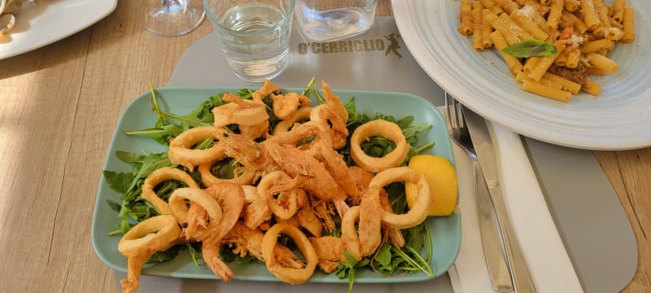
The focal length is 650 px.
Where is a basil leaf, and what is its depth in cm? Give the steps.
Position in the image: (530, 49)
Edge pixels: (502, 50), (555, 48)
Size in pixels = sqrt((555 - 502)**2 + (50 - 48)**2) = 53 px
Actual size ~ 5.1 cm
Depth = focal length * actual size / size in pixels = 650 * 5.1 / 53 = 62.5 cm
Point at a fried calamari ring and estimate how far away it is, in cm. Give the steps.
Position in the image: (417, 206)
Edge pixels: (393, 168), (416, 225)
Size in pixels = sqrt((416 - 393)**2 + (225 - 168)**2) = 61 px
Actual size ~ 4.8 cm
Depth = focal length * actual size / size in pixels = 650 * 4.8 / 61 = 51.1 cm
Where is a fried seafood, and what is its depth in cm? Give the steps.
Position in the image: (223, 228)
Edge pixels: (215, 274), (229, 182)
Size in pixels = sqrt((229 - 215)**2 + (274 - 182)**2) = 93 px
Actual size ~ 7.2 cm
Depth = focal length * actual size / size in pixels = 650 * 7.2 / 93 = 50.3 cm
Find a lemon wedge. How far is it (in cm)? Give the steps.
Position in the image: (436, 183)
Edge pixels: (423, 155), (447, 215)
Size in pixels = sqrt((447 - 423)**2 + (215 - 155)**2) = 65 px
Actual size ~ 5.3 cm
Depth = focal length * actual size / size in pixels = 650 * 5.3 / 65 = 53.0 cm
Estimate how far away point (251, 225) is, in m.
0.507
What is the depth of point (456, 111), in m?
0.616
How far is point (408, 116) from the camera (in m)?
0.594
